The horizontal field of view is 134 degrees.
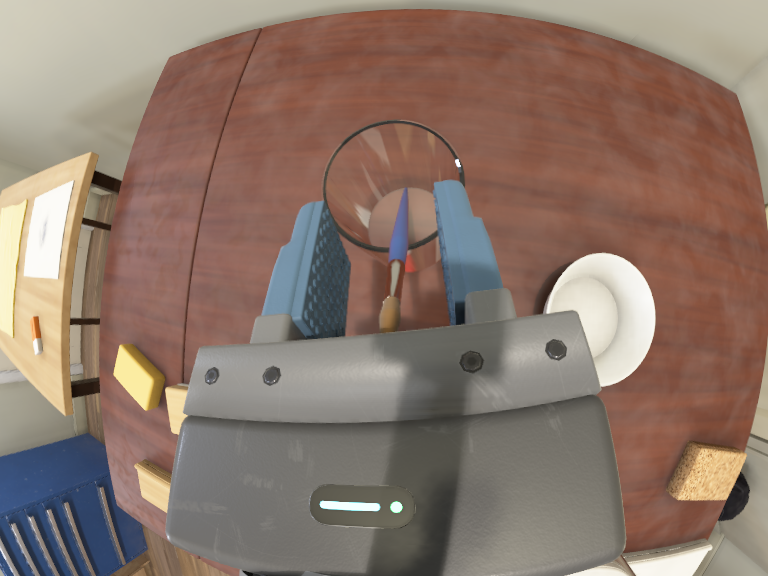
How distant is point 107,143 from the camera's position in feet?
2.497

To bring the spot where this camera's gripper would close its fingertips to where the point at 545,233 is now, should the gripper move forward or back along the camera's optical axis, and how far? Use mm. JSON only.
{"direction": "forward", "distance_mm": 138}

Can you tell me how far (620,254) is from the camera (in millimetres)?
252

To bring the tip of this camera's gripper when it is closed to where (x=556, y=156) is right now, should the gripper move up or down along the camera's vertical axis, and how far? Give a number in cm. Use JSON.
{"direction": "up", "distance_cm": 10.2}

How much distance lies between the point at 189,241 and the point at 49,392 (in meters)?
0.387

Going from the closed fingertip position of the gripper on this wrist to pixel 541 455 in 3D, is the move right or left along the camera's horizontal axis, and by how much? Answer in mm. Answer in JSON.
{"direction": "right", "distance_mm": 26}

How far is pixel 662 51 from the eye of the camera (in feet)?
0.865

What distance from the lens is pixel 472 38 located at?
290 millimetres

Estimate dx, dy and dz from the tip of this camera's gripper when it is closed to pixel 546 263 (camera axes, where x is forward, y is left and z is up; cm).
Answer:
(13.6, -14.2, -0.2)

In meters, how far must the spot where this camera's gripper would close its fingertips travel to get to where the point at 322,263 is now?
0.034

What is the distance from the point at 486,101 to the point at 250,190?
262 mm

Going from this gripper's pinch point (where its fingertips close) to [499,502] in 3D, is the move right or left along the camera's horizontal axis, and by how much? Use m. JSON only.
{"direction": "right", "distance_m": 0.018}

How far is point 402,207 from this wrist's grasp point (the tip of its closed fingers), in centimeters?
9.2

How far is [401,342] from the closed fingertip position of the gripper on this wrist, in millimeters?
71

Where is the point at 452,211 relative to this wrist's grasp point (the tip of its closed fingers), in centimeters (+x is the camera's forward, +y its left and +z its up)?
(-3.0, -2.0, 0.0)

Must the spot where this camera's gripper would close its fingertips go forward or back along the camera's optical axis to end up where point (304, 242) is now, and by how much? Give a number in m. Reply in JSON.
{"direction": "back", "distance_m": 0.025}

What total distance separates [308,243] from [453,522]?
8.8 centimetres

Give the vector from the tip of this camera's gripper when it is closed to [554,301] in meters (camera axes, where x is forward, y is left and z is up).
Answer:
(0.130, -0.147, -0.036)

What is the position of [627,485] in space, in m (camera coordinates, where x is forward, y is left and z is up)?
(0.232, -0.254, -0.206)

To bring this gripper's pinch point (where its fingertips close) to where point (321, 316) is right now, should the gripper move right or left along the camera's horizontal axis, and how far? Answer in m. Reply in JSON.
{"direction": "left", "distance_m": 0.021}
